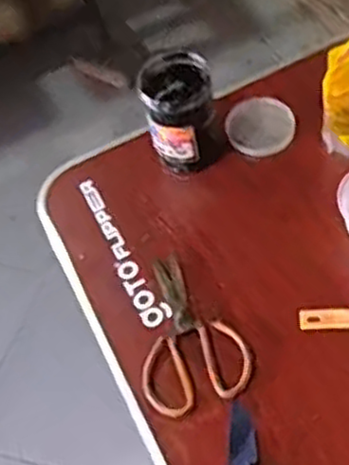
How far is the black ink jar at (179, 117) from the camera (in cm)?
97.7
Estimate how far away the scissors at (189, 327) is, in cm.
84.6
